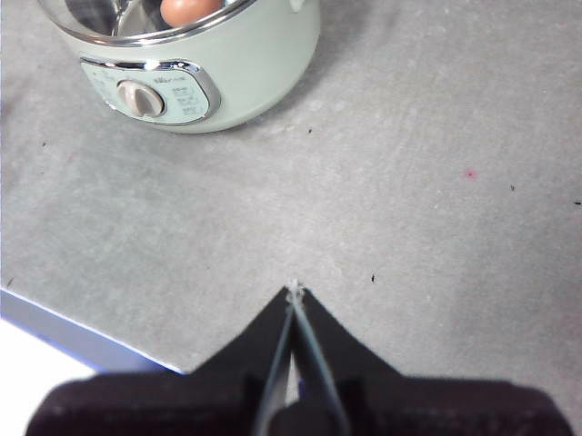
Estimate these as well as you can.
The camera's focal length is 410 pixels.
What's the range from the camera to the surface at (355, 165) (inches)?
15.5
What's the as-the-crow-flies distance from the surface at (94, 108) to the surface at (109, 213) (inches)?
5.5
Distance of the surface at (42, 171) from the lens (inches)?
17.4
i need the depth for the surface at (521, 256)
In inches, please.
13.3
